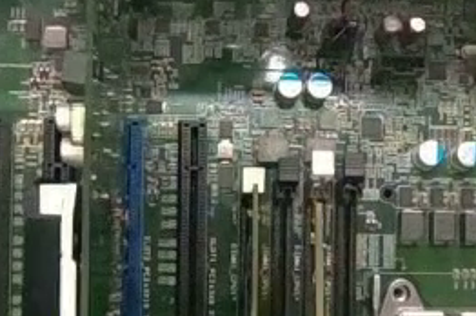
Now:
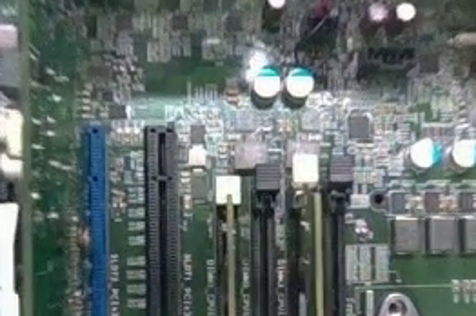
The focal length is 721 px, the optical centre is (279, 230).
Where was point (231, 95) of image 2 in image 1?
[257, 95]
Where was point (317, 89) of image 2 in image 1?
[334, 92]
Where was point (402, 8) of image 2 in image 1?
[414, 20]
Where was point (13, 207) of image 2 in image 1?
[72, 187]
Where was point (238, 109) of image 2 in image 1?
[263, 108]
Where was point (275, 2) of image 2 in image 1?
[299, 12]
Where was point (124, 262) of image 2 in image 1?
[156, 243]
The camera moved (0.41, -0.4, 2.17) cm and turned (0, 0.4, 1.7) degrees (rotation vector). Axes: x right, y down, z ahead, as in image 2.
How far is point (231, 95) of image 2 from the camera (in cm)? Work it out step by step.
Same point in image 1: (257, 95)
Lens distortion: small
Without the rotation = (257, 95) rotated by (0, -0.4, -1.7) degrees = (248, 96)
Shift in x = 248 - 231 = 17 px
Pixels from centre = 248 - 279 = -31 px
Depth = (focal length × move right - pixels from centre × move ahead) / shift = (721 × 0.41 - (-31) × 2.17) / 17 = (295.61 - (-67.27)) / 17 = 362.88 / 17 = 21.3 cm
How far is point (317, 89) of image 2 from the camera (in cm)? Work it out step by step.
Same point in image 1: (334, 92)
Lens distortion: small
Without the rotation = (334, 92) rotated by (0, -0.4, -1.7) degrees = (325, 91)
Shift in x = 325 - 317 = 8 px, too small to triangulate
Depth by eye ≈ 21.2 cm
